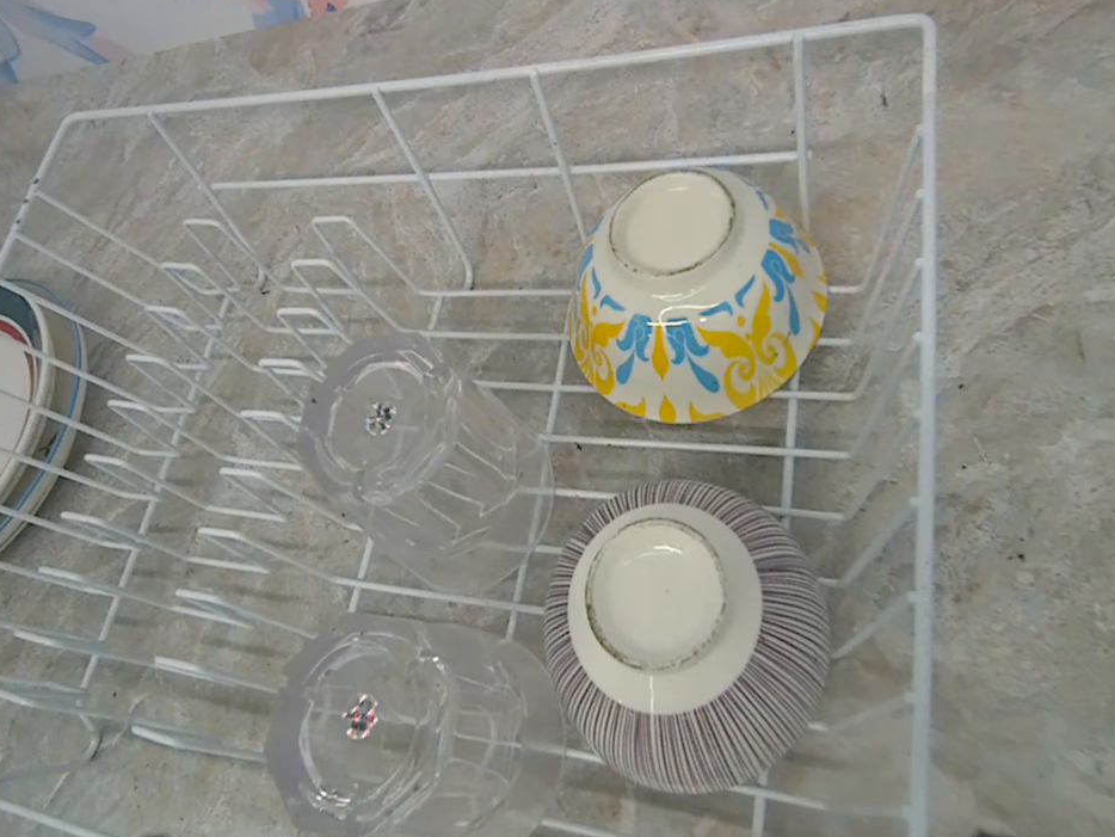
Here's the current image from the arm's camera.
Prompt: Is the yellow-blue bowl at (x=697, y=302) less than 60mm in width?
Response: No

Prompt: Could you work out how the purplish striped bowl at (x=685, y=631) must move to reach the yellow-blue bowl at (x=697, y=302), in terms of the camera's left/right, up/down and forward/back? Measure in mm. Count right and up and forward as positive.
Response: (13, 110, 61)

